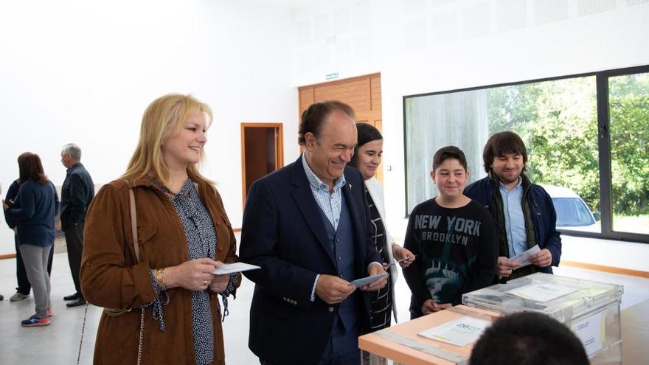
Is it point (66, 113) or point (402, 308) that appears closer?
point (402, 308)

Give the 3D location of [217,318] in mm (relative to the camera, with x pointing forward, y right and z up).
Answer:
(1965, -399, -507)

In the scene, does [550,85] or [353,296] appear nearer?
[353,296]

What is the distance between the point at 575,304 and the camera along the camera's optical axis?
163cm

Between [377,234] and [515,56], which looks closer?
[377,234]

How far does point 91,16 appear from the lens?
9250mm

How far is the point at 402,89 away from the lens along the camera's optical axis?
929 centimetres

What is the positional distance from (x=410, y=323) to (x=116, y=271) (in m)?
0.94

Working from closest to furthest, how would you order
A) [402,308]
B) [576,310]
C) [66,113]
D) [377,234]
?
[576,310] → [377,234] → [402,308] → [66,113]

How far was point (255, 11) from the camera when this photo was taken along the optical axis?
11.2 meters

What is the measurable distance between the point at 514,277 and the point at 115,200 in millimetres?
2016

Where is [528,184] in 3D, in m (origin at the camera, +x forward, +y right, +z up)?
(2.87, 1.11, -0.01)

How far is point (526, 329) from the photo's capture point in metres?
0.80

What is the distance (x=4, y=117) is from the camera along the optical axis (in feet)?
27.8

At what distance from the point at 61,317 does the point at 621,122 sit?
269 inches

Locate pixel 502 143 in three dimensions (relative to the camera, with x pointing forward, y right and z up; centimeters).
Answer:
(282, 95, 21)

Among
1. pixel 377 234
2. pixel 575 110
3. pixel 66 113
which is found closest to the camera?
pixel 377 234

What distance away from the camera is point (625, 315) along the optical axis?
2707 mm

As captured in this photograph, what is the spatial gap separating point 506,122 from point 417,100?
69.3 inches

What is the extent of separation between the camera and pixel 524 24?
7.43 metres

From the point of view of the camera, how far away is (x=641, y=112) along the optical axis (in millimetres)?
6547

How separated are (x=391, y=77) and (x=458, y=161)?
7.07 m

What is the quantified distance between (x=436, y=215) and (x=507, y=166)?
0.52 m
